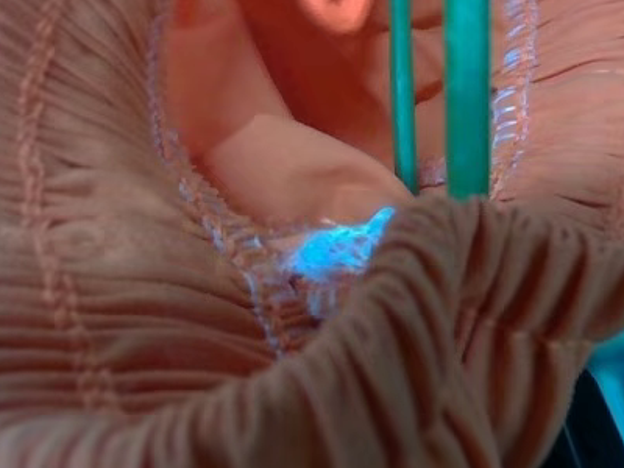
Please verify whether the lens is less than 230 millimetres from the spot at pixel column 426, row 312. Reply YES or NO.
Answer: YES
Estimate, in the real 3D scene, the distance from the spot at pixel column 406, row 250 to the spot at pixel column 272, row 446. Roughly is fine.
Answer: ~38 millimetres
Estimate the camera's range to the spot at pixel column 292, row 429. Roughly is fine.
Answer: ~99 millimetres
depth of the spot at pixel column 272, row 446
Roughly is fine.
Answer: ~99 millimetres
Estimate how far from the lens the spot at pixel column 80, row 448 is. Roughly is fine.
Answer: ~113 millimetres
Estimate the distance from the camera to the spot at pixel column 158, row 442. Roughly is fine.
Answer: ~104 millimetres
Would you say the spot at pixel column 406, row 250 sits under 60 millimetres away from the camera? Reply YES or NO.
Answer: NO
